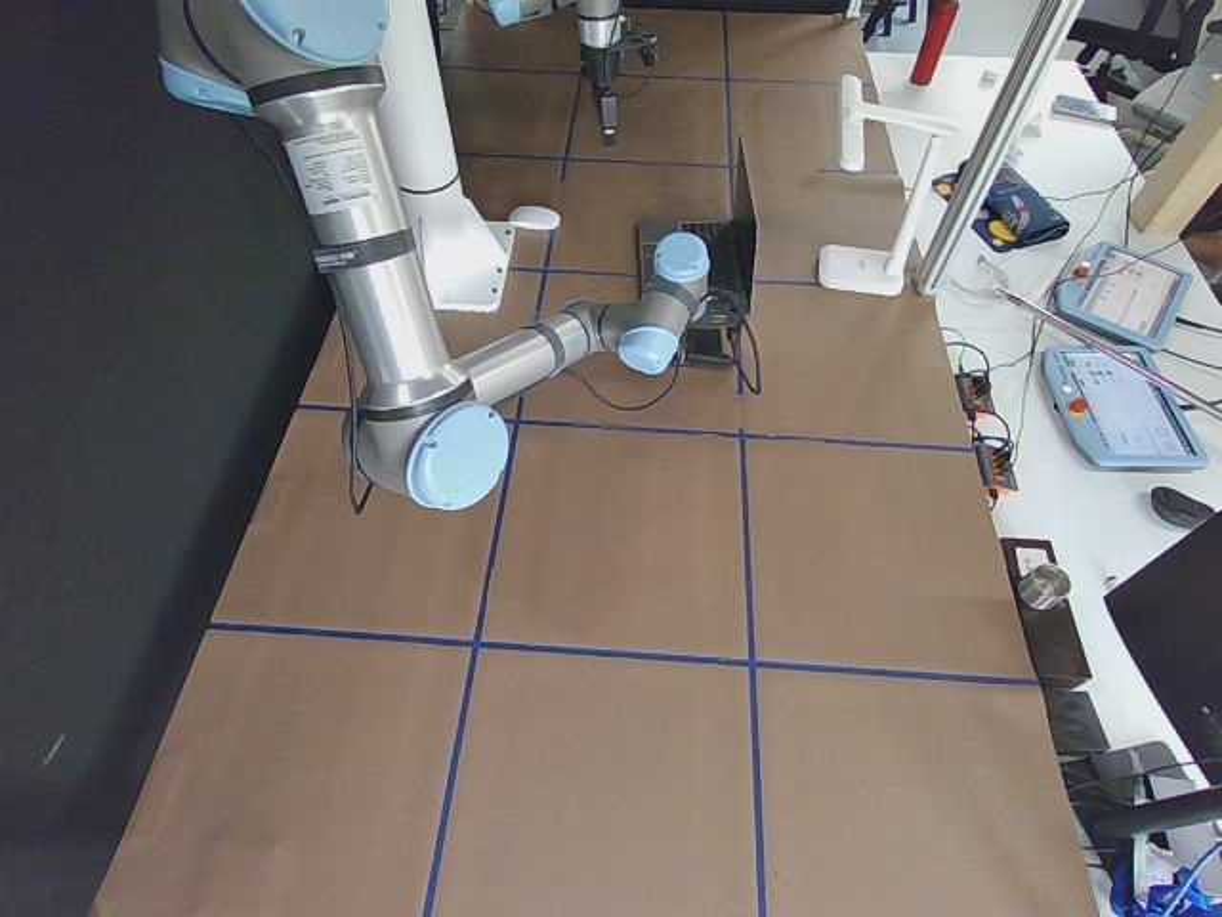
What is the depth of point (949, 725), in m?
0.958
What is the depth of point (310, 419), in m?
1.251
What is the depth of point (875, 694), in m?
0.983
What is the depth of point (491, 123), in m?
1.799
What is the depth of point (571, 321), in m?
1.026
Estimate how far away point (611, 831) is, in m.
0.887
